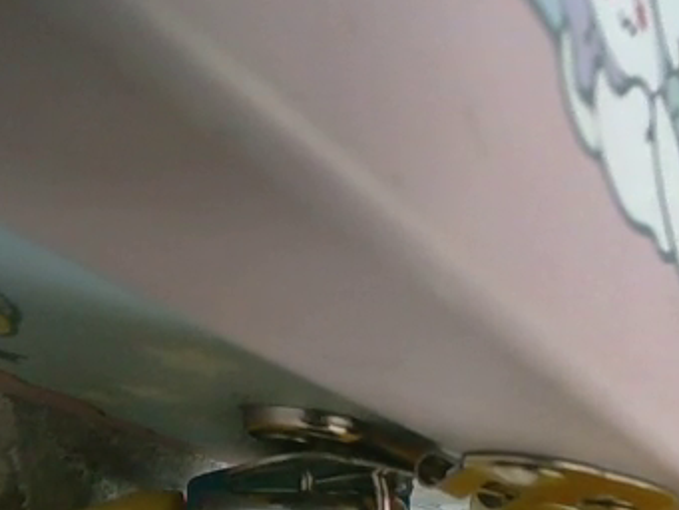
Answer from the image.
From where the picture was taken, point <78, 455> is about 9.7 centimeters away.
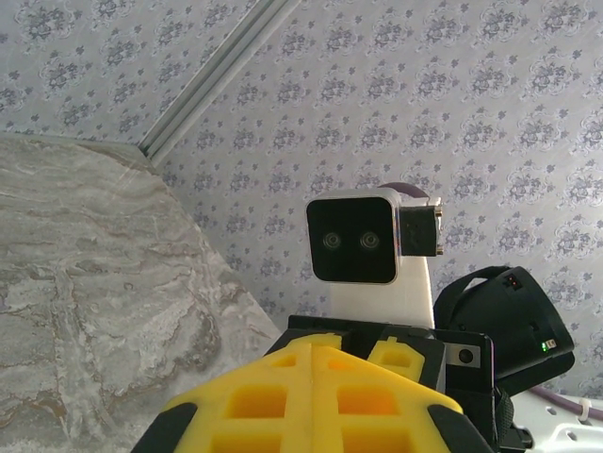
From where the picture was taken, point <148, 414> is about 40.1 centimeters away.
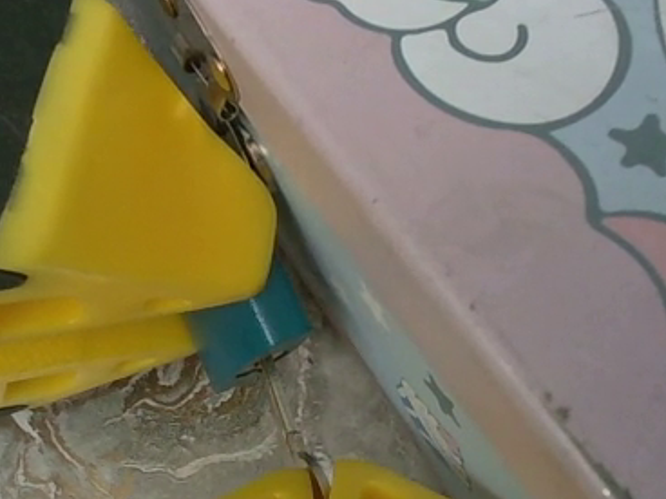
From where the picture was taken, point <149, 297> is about 8.2 centimeters away.
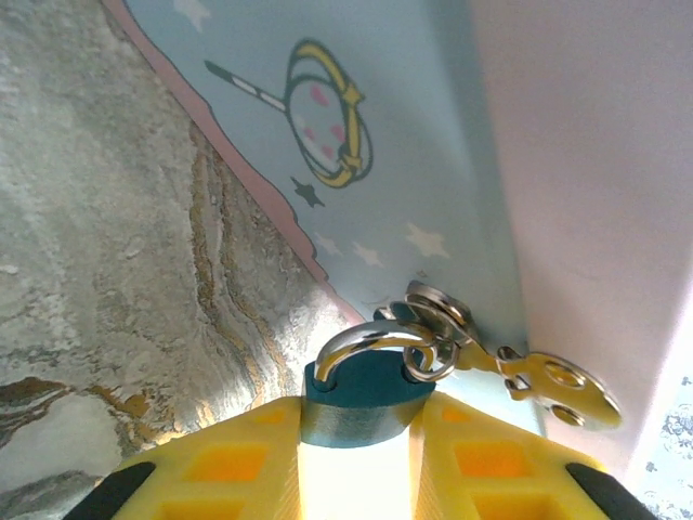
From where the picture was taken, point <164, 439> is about 9.0 centimeters away.
